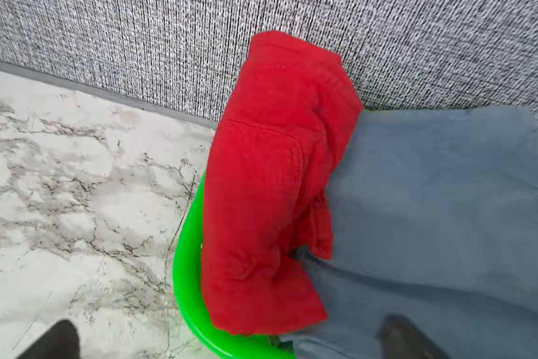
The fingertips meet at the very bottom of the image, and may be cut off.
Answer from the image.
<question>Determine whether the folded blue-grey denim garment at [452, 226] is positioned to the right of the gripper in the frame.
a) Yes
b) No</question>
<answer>a</answer>
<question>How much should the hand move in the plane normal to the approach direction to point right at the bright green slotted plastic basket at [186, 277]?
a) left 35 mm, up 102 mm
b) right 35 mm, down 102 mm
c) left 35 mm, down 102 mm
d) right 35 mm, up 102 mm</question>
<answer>c</answer>
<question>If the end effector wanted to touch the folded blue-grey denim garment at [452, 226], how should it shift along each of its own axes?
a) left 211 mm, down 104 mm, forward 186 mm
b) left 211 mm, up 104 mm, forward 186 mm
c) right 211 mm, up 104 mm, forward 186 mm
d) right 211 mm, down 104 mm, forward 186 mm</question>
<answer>d</answer>
